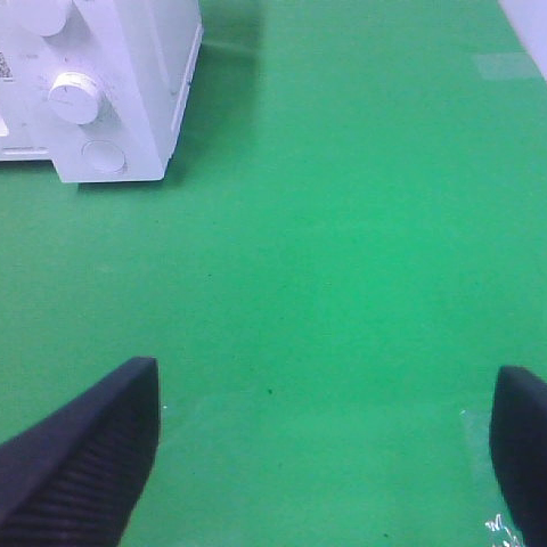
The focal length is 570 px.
The gripper needs to line up with the round button seen at (74, 96); what side-to-side move does that take?
Answer: Approximately 184 mm to the left.
For the tool to point directly at the round button seen at (74, 96), does it move up or down in the camera picture?
Answer: Go up to aim at the round button seen at (74, 96).
What's the camera's distance to the round button seen at (74, 96)?
Answer: That's 428 mm.
